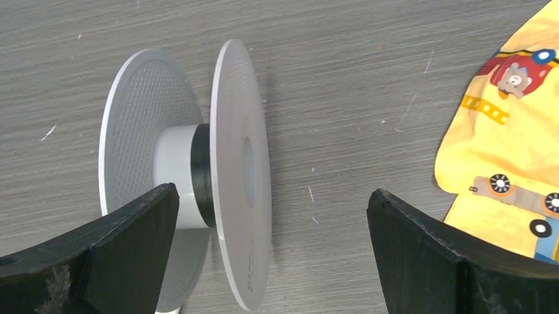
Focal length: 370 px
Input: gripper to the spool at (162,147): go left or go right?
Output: left
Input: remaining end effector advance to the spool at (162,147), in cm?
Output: 8.1 centimetres.
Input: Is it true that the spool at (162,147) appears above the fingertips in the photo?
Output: Yes.
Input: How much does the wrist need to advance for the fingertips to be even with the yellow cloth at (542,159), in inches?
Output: It's 4.9 inches.
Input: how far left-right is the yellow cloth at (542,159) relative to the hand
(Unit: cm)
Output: Close to 24.0 centimetres to the right.
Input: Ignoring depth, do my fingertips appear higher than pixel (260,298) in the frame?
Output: Yes.
